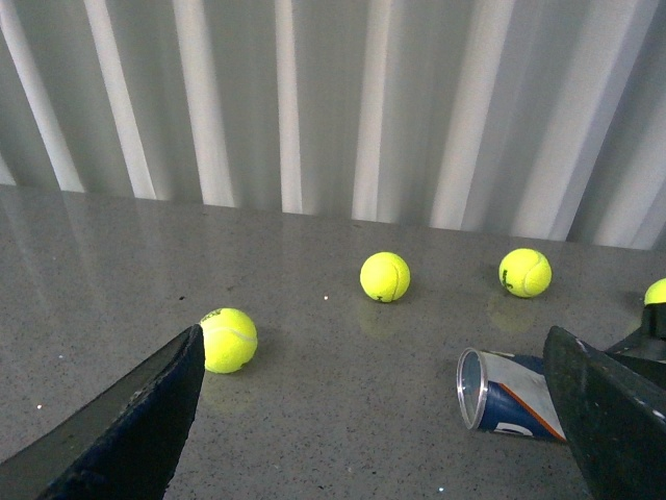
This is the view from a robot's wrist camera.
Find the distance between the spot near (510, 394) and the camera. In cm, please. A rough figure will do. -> 37 centimetres
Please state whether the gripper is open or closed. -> The gripper is open.
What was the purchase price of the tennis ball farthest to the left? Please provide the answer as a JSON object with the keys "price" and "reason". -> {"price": null, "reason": "The purchase price cannot be determined from the photograph."}
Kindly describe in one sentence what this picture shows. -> Several yellow-green tennis balls and a blue, white and orange cylindrical object lying on its side rest on a dark speckled surface in front of a grey curtain-like backdrop, with dark gripper fingers visible at the lower edges.
